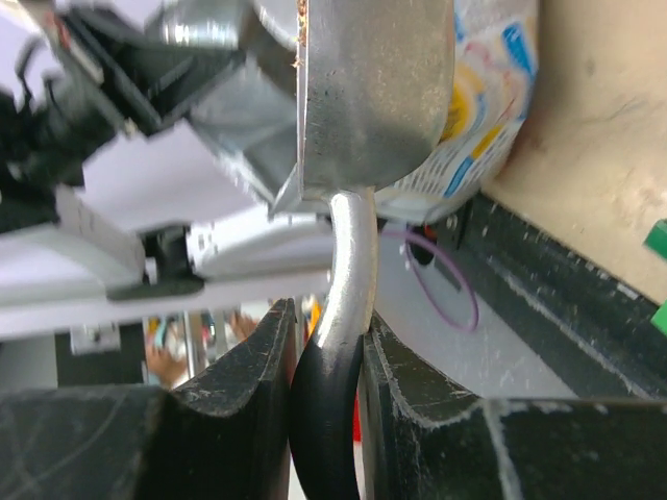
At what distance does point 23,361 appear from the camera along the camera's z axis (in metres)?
3.454

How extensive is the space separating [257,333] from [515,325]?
15.95 inches

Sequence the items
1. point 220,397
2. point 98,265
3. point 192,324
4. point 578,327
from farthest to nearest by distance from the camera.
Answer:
point 192,324
point 98,265
point 578,327
point 220,397

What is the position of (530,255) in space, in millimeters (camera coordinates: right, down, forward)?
(189, 6, 432)

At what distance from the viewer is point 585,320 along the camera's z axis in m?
0.376

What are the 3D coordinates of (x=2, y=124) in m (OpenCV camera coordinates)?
(-0.248, -0.094, 0.335)

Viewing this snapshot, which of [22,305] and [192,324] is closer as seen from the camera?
[22,305]

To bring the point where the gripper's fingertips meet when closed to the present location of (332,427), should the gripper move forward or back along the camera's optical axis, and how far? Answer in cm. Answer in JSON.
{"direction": "back", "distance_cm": 4.2}

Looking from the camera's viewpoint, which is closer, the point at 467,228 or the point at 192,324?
the point at 467,228

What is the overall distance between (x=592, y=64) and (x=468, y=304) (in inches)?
11.23

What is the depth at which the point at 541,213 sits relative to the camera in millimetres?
418

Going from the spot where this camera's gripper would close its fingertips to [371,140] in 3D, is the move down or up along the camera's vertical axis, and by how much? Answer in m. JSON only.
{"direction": "up", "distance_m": 0.054}

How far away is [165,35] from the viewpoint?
324mm

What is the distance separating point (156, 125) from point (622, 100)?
0.342m

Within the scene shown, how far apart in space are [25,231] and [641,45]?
0.524 metres

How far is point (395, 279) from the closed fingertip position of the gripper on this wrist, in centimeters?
59.8

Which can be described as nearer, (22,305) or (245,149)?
(245,149)

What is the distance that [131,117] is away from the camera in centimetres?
33.3

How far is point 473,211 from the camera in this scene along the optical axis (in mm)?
514

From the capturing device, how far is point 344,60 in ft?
0.326

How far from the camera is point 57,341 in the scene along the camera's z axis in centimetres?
118.8

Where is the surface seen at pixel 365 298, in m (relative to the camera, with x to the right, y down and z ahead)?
(0.008, 0.012, 0.115)

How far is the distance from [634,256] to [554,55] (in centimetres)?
18.1

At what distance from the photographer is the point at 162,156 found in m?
0.753

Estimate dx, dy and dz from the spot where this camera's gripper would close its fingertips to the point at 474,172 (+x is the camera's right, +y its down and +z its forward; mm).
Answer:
(116, -91, 218)

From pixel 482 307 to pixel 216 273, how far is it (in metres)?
0.350

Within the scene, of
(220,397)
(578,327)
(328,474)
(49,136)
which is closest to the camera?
(220,397)
